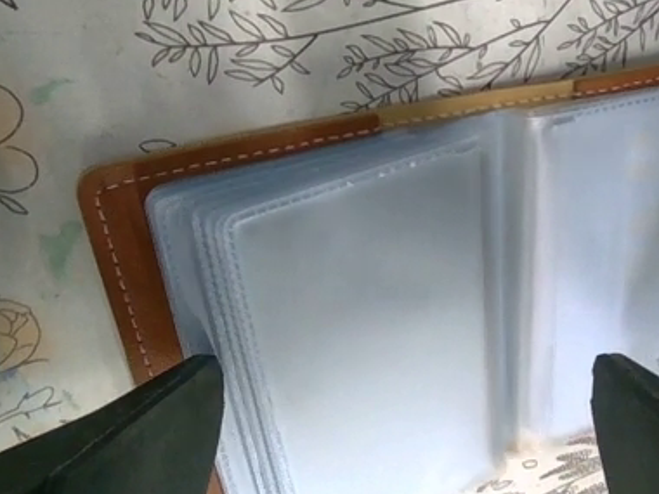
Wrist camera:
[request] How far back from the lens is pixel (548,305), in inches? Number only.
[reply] 7.0
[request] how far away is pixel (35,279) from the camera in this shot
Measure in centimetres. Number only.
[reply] 14.7
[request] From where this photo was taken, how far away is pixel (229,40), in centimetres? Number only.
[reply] 13.7
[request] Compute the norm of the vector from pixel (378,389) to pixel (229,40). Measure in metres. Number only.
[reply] 0.080
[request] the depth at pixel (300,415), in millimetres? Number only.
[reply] 160
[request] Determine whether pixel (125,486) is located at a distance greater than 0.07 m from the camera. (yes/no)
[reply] Yes
